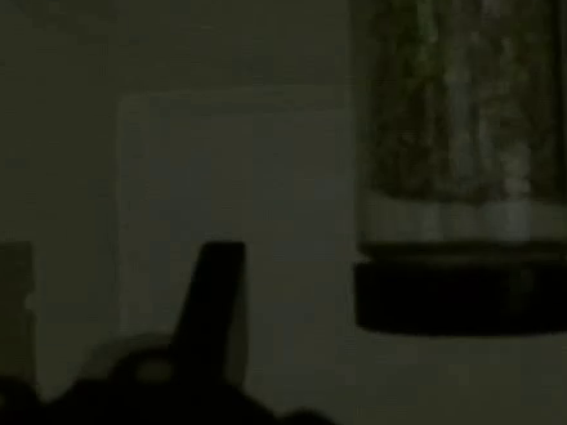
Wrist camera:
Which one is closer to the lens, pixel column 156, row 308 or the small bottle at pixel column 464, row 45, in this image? the small bottle at pixel column 464, row 45
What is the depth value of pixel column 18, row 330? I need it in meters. 0.364 m
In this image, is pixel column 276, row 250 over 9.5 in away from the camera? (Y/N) Y
